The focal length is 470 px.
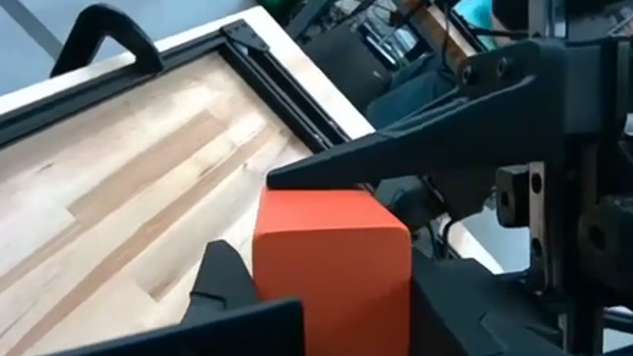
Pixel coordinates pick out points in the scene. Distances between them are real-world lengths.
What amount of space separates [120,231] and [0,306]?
113 mm

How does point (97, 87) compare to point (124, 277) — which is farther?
point (97, 87)

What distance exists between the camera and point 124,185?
1.516 feet

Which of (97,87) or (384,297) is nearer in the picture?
(384,297)

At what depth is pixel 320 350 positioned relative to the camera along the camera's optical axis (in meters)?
0.087

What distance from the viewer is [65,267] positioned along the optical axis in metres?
0.386

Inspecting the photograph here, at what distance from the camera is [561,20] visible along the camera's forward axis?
15.6cm

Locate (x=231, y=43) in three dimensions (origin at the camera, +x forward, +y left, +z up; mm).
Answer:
(676, 120, 191)

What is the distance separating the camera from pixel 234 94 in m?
0.643

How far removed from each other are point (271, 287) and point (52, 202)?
1.278 ft

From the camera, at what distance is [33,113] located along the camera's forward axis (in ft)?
1.417

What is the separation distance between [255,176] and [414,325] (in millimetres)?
507

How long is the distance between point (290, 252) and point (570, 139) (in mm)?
95

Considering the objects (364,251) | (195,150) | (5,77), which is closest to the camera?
(364,251)

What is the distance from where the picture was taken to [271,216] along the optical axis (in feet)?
0.320

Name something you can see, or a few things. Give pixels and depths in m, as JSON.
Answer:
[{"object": "red block", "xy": [332, 276], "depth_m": 0.087}]

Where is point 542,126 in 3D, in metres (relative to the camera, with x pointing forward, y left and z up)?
(0.132, -0.065, 0.015)

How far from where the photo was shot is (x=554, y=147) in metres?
0.133
